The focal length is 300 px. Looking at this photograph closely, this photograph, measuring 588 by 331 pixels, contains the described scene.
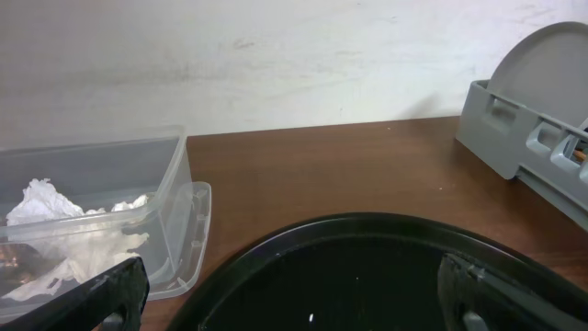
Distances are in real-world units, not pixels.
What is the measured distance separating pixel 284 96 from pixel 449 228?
1.277 ft

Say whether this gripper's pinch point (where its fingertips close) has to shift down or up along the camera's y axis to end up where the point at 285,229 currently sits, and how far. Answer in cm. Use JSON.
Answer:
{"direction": "down", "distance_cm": 3.6}

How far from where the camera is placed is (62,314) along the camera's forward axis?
0.06 metres

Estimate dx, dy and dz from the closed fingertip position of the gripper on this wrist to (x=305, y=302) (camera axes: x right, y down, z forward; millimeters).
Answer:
(11, 90, 174)

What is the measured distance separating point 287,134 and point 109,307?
53.0 cm

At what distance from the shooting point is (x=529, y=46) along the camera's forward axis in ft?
1.42

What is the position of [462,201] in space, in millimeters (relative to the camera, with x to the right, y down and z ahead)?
(220, 47, 390)

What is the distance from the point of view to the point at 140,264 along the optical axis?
92mm

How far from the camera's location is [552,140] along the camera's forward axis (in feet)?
1.23

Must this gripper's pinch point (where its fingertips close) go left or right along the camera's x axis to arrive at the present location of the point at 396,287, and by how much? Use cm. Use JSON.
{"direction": "right", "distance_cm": 9.6}

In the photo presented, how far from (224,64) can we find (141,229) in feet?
1.24

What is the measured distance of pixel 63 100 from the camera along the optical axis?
1.824ft

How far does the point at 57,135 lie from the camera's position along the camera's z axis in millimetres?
588

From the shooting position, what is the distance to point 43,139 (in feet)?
1.89

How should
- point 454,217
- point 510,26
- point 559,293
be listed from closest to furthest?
1. point 559,293
2. point 454,217
3. point 510,26

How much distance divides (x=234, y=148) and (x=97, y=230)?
31.5 centimetres

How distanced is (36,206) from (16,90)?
0.33 m

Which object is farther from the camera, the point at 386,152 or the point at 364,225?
the point at 386,152

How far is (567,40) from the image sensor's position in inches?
15.22

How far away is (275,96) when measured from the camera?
1.941 ft

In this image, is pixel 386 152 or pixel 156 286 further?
pixel 386 152

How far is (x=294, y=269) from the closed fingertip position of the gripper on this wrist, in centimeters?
21.8

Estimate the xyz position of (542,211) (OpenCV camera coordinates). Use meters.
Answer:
(0.308, 0.056, 0.366)

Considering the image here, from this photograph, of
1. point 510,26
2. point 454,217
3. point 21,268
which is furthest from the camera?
point 510,26

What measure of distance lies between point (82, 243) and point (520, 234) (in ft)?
1.50

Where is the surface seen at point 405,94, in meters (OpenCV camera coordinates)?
(0.230, -0.149, 0.616)

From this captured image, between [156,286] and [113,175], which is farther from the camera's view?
[113,175]
